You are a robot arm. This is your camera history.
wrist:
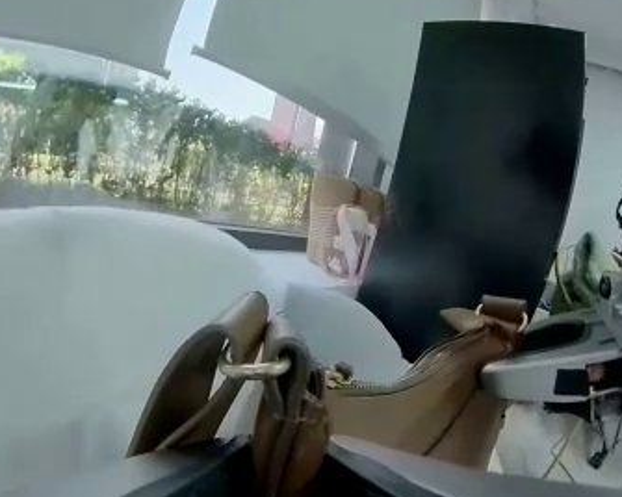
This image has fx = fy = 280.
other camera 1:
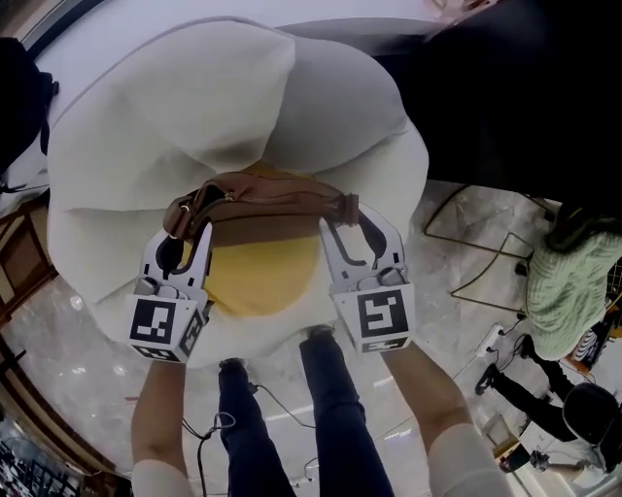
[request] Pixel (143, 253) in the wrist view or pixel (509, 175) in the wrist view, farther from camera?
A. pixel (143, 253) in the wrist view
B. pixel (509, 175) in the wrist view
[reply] B. pixel (509, 175) in the wrist view
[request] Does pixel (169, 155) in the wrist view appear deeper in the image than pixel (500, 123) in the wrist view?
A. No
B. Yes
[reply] B. Yes
